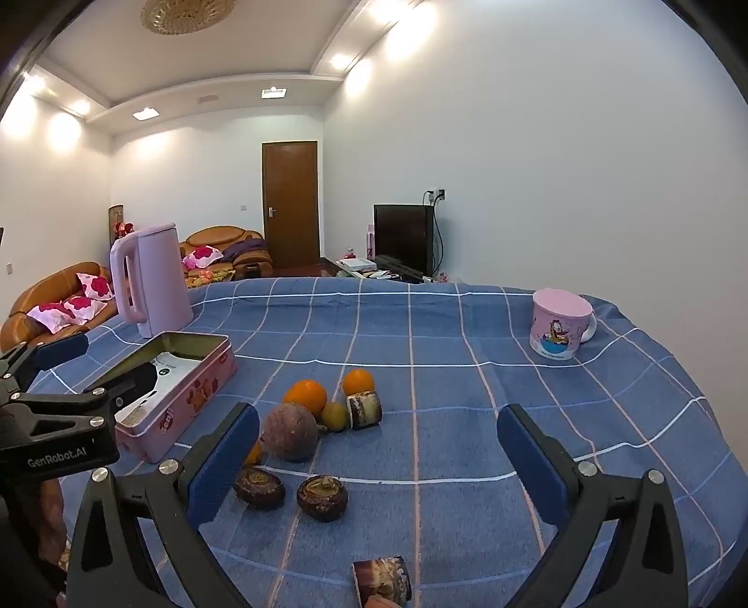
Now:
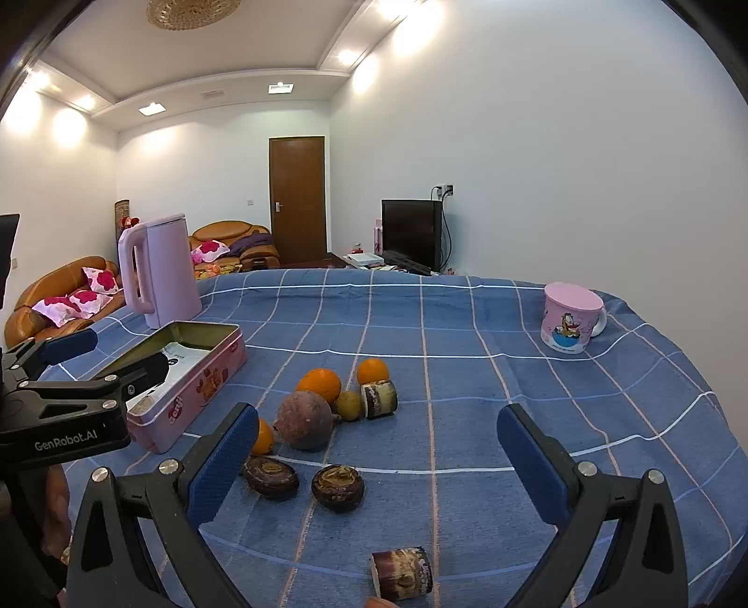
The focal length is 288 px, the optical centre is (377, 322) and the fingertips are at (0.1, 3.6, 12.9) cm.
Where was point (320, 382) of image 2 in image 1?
[306, 394]
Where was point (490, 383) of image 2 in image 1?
[476, 392]
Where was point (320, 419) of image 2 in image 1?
[304, 431]
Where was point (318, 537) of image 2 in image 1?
[303, 546]
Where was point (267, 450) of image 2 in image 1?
[255, 460]
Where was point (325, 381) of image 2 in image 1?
[310, 393]
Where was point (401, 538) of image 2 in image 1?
[384, 548]
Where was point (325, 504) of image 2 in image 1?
[310, 514]
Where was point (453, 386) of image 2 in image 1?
[439, 396]
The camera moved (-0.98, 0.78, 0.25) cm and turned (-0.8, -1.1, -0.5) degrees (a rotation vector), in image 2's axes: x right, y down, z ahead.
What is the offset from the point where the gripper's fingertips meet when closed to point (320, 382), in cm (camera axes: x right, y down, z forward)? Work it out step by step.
In image 1: (306, 394)
Lens distortion: small
Corrected for the turn = (306, 394) rotated by (0.8, 1.1, 0.5) degrees = (311, 389)
Shift in x = 311 − 320 = -9 px, too small to triangulate
Depth ≈ 26.5 cm
Right of the camera ≈ -5.3 cm
Down from the camera ≈ 5.7 cm
From the fingertips = (right, down, depth) − fingertips = (-5.3, 5.7, 26.5) − (0.1, 3.6, 12.9) = (-5.4, 2.1, 13.6) cm
Would the fingertips close on that exact spot? no
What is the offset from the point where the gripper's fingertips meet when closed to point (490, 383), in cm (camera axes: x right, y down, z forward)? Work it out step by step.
In image 1: (476, 392)
Lens distortion: small
Corrected for the turn = (476, 392) rotated by (0.8, 1.1, 0.5) degrees = (481, 389)
Shift in x = 481 − 490 = -9 px, too small to triangulate
Depth ≈ 30.9 cm
Right of the camera ≈ 13.0 cm
Down from the camera ≈ 7.1 cm
From the fingertips = (right, down, depth) − fingertips = (13.0, 7.1, 30.9) − (0.1, 3.6, 12.9) = (12.9, 3.5, 18.0) cm
Would the fingertips close on that exact spot? no
